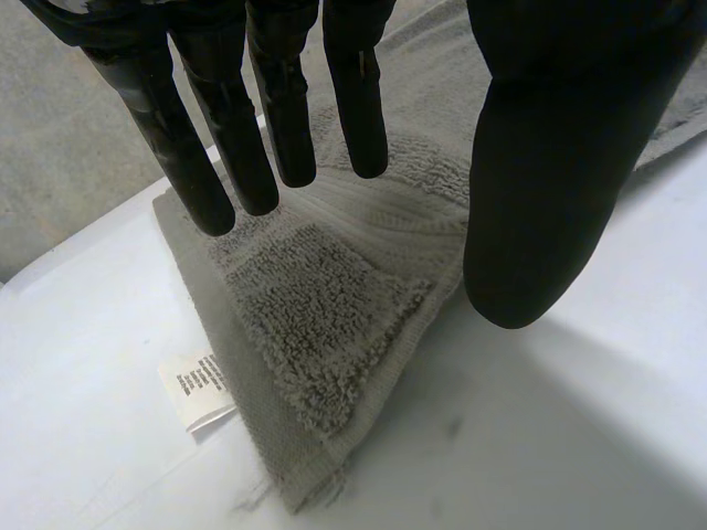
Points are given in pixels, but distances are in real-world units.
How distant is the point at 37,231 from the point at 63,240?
0.102 feet

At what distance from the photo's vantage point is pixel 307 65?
0.626m

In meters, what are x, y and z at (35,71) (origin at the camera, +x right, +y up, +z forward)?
(-0.375, 0.233, 0.506)

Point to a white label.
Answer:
(197, 392)

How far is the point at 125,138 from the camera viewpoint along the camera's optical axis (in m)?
0.567

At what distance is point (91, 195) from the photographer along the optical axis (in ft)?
1.879

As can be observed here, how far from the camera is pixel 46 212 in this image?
0.559 m

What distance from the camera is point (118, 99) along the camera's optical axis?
548 mm

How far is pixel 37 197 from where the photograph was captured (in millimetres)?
549

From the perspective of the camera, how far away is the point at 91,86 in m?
0.532

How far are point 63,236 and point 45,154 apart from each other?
107 mm

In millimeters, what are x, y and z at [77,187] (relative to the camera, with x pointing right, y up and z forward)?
(-363, 107, 564)

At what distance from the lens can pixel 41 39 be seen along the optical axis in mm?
498

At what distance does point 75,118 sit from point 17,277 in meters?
0.211
